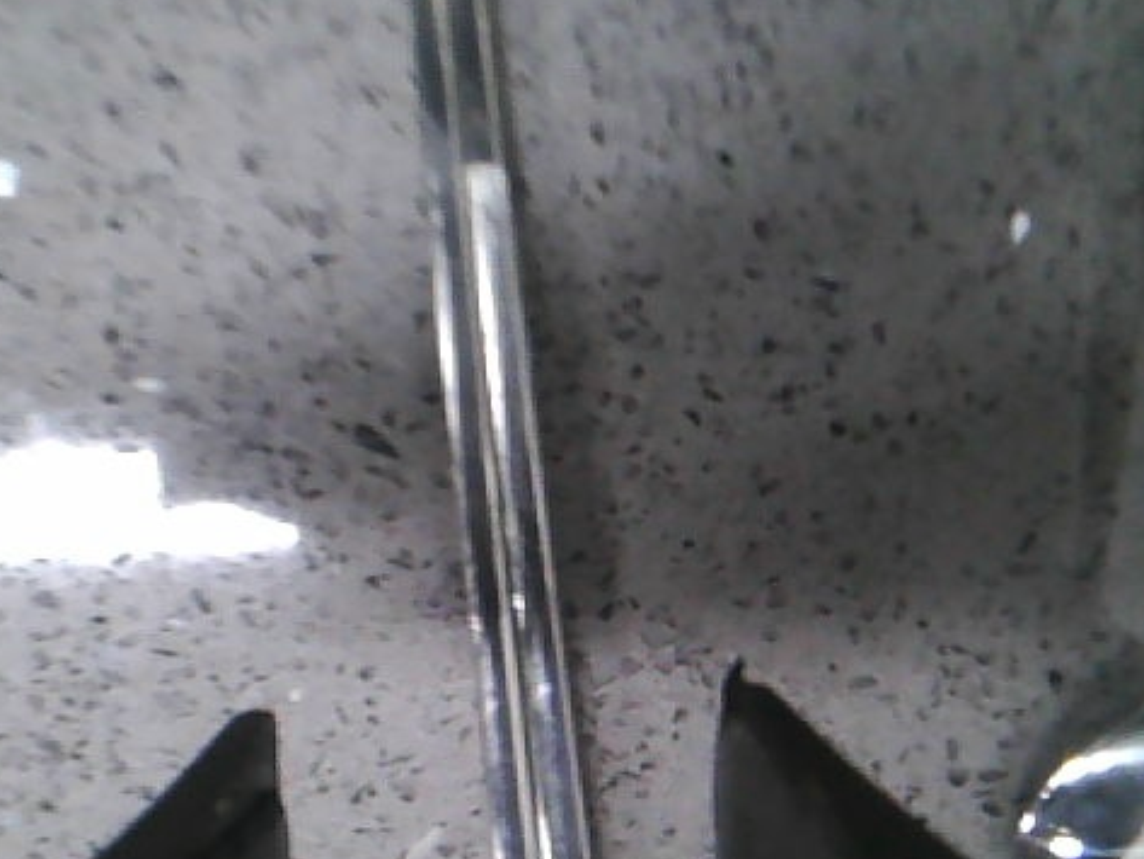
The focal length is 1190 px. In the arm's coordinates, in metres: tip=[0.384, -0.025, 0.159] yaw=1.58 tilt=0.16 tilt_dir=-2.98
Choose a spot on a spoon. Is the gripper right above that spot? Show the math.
Spoon: at (1140, 838)
Where the gripper would land: (512, 623)
Gap right in the image ~ 0.087 m
Gap up in the image ~ -0.034 m
Image right, in the arm's axes = (cos(yaw), sin(yaw)) = (cos(1.58), sin(1.58)) = (-0.009, 1.000)
Image up, in the arm's axes = (-sin(yaw), cos(yaw)) = (-1.000, -0.009)
Move = gap right * image right + gap up * image up = 0.087 * (-0.009, 1.000) + (-0.034) * (-1.000, -0.009) = (0.033, 0.087) m
Goal = tip + move = (0.384, -0.025) + (0.033, 0.087) = (0.417, 0.062) m
Length of the move = sqrt(0.033**2 + 0.087**2) = 0.093 m
Lined up (within 0.02 m)? 0.093 >= 0.02, so no
